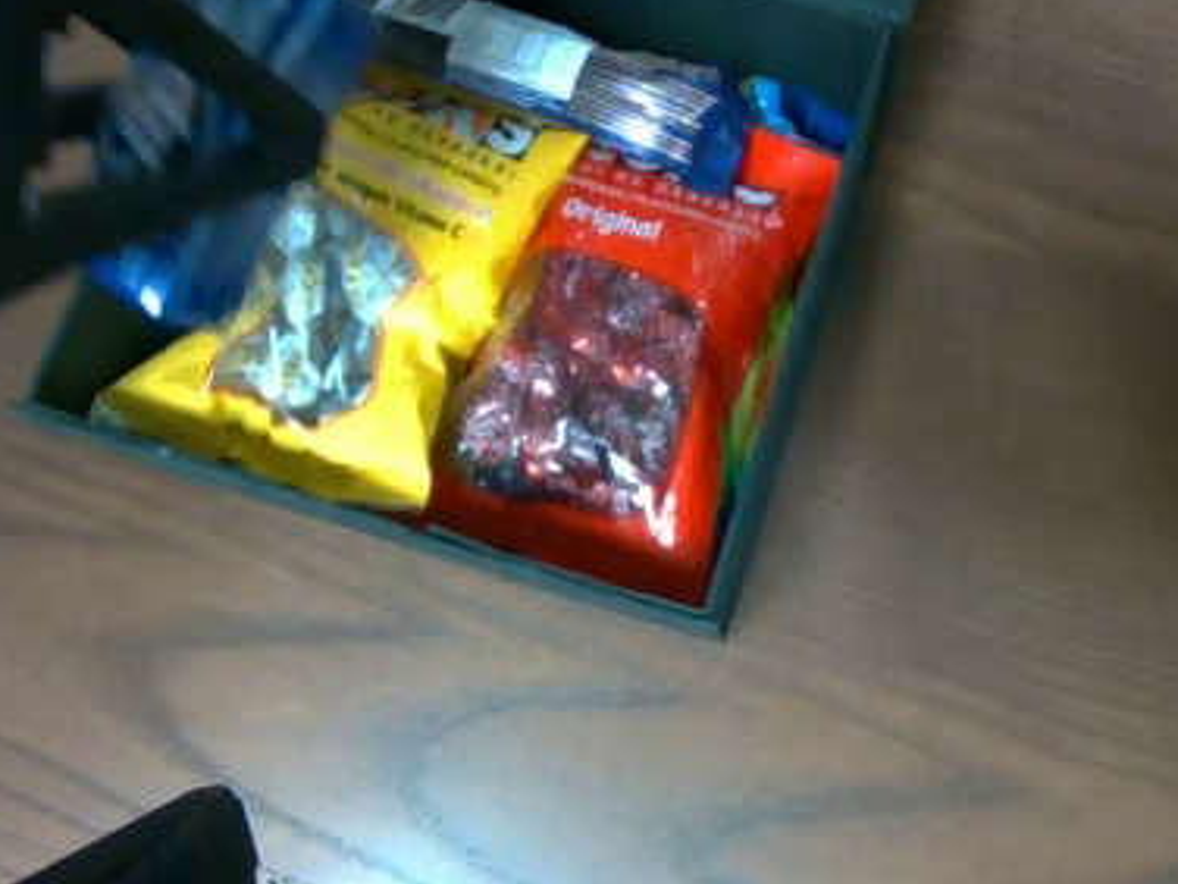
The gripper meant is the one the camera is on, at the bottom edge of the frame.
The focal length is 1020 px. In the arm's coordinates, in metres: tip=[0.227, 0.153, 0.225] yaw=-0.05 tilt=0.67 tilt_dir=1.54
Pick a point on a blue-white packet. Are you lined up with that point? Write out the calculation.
Blue-white packet: at (286, 14)
Spot straight below the gripper: (746, 779)
Error right in the picture ~ -0.096 m
Error up in the picture ~ 0.157 m
Picture right, in the arm's axes = (cos(yaw), sin(yaw)) = (cos(-0.05), sin(-0.05)) = (0.999, -0.050)
Picture up, in the arm's axes = (-sin(yaw), cos(yaw)) = (0.050, 0.999)
Move = error right * picture right + error up * picture up = -0.096 * (0.999, -0.050) + 0.157 * (0.050, 0.999) = (-0.088, 0.162) m
Goal = tip + move = (0.227, 0.153) + (-0.088, 0.162) = (0.139, 0.315) m
Distance to move = sqrt((-0.088)**2 + 0.162**2) = 0.184 m
Lined up (within 0.02 m)? 0.184 >= 0.02, so no
